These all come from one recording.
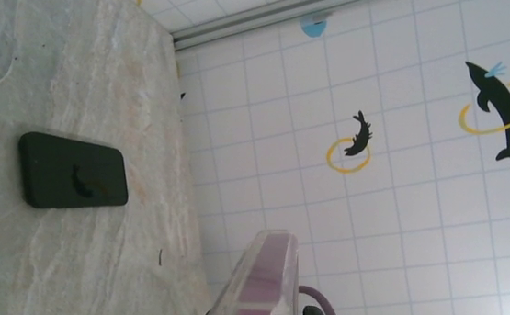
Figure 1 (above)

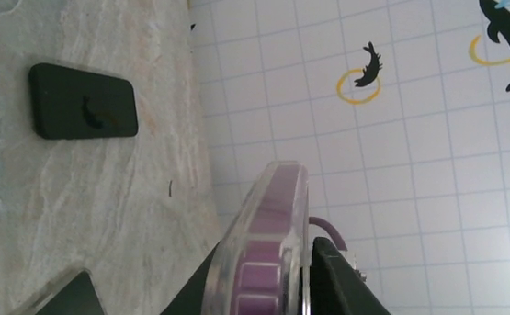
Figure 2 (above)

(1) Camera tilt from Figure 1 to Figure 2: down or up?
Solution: down
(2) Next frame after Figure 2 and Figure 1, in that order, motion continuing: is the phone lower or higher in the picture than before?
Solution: lower
